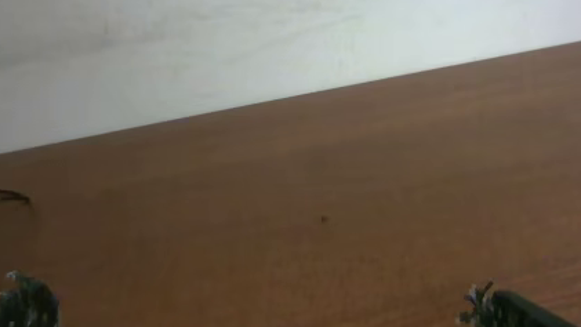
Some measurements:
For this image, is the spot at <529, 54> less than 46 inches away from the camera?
Yes.
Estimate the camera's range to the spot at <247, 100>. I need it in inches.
24.9
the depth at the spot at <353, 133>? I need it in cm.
52.1
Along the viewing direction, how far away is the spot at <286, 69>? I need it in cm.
61.8
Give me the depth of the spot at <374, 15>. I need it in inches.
23.4
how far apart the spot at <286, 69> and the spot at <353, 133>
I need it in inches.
6.2
